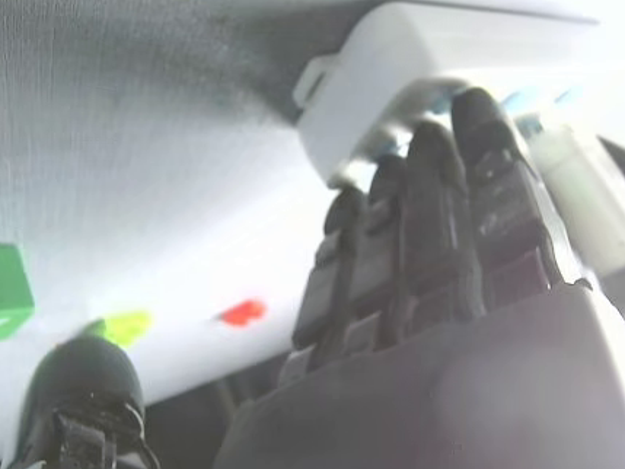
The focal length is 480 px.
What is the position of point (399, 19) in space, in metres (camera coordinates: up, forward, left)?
(0.077, 0.177, -0.031)

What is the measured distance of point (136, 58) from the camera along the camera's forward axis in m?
0.16

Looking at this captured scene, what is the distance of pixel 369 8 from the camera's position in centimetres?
18.3

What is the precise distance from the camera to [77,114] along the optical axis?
0.17 m

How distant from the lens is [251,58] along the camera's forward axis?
180mm

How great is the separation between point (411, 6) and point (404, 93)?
0.04 meters

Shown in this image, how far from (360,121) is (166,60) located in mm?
70

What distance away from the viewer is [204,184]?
246 mm

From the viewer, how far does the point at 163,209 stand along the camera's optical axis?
252 millimetres

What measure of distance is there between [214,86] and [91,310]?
0.22 m

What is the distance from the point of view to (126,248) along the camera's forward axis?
10.79 inches

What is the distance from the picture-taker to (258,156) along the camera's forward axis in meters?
0.24

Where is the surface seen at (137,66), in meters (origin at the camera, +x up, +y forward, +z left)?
(0.053, 0.159, 0.055)

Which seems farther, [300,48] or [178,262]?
[178,262]

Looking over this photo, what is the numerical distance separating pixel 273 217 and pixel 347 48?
15.7 centimetres

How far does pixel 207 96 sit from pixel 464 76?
95mm

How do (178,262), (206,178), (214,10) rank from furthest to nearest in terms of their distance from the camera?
(178,262), (206,178), (214,10)

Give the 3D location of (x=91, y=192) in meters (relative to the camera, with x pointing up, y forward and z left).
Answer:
(0.017, 0.210, 0.094)

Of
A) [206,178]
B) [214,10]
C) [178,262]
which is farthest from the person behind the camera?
[178,262]

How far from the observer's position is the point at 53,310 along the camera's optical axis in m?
0.31

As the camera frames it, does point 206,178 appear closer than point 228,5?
No

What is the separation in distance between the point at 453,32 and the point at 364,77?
0.127 ft
